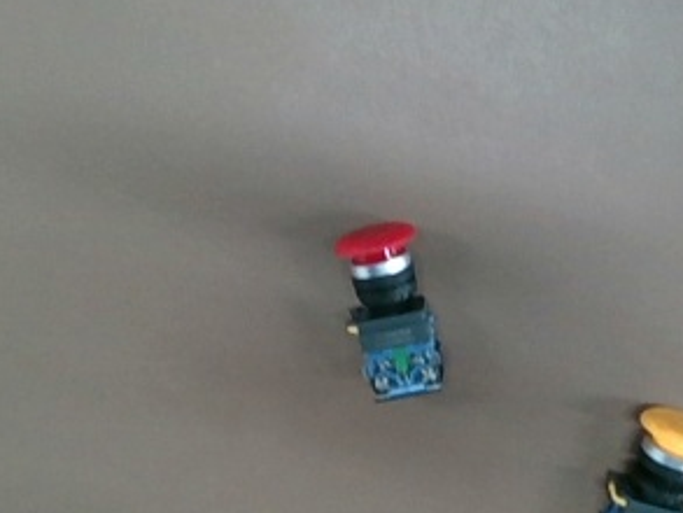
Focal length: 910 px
Query: Checking: how far is point (x=369, y=178) from my camera right now? Roughly is fine. Write numbers in words.
Result: four hundred thirty-one millimetres
Query: Give me the direct distance from the red button at (x=385, y=308) to the yellow button at (x=663, y=495). Roughly is fine. Write numbers in words.
Result: one hundred sixty millimetres
Query: What's the camera depth reading for the yellow button at (x=663, y=495)? Roughly is fine. Write numbers in words.
Result: four hundred eighteen millimetres
